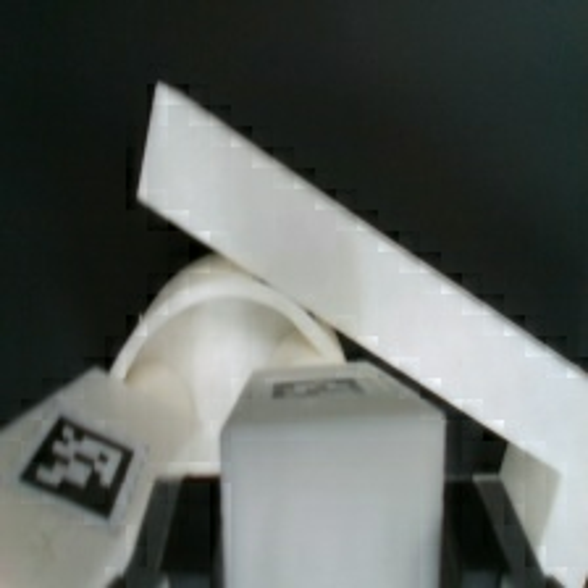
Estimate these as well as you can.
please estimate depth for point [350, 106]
15.8 centimetres
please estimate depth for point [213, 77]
15.4 centimetres
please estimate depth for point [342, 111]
15.8 centimetres
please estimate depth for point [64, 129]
15.3 centimetres
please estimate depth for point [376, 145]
16.0 centimetres
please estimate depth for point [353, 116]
15.8 centimetres
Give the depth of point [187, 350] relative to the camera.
15.7 centimetres
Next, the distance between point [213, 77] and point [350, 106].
5.1 centimetres
